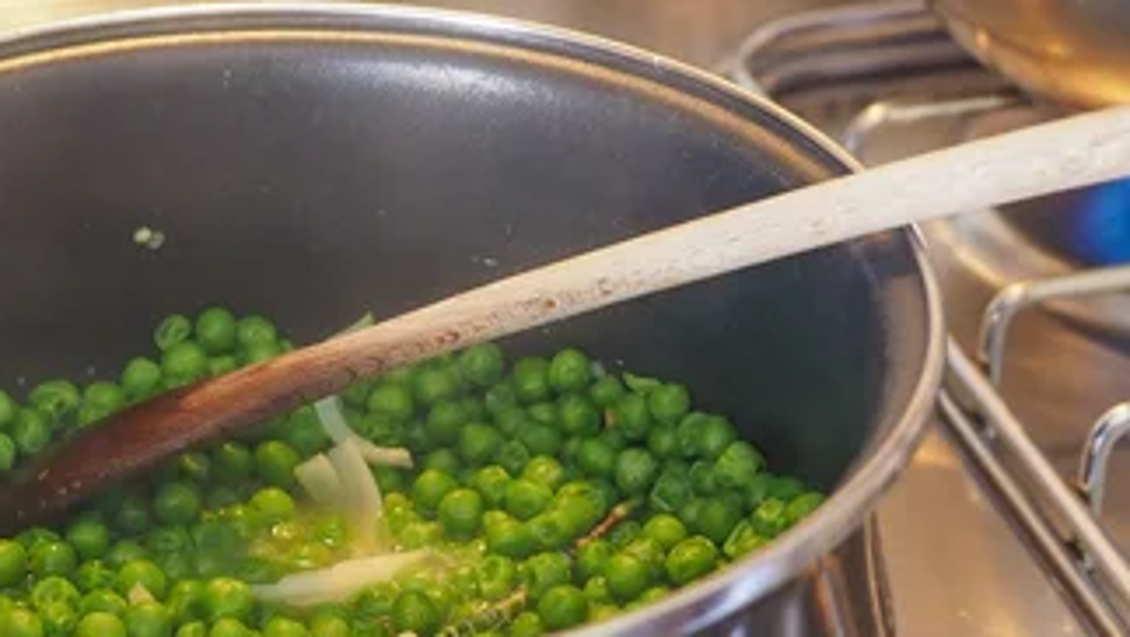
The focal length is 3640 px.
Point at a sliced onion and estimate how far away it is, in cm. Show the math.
Location: (344, 579)
Edges: (257, 596), (442, 558)
Size in the image = sqrt((442 - 257)**2 + (596 - 558)**2) = 189 px
Actual size ~ 3.2 cm
Depth = focal length * actual size / size in the image = 3640 * 3.2 / 189 = 61.6 cm
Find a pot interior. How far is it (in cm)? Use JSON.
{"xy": [232, 211], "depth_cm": 66.2}
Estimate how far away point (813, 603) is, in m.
0.51
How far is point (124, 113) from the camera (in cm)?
64.2
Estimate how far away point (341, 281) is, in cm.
67.2
